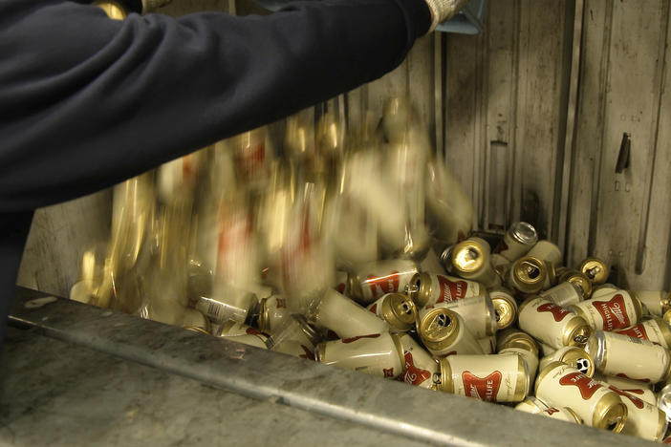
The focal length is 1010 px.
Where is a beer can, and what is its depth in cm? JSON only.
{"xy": [486, 376], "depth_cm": 125.7}
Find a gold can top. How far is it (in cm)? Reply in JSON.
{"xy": [439, 328], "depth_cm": 134.6}
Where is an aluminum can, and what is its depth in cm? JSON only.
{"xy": [581, 396], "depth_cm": 123.5}
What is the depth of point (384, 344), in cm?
128.7
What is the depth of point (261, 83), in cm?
83.7
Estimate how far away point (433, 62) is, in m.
1.75
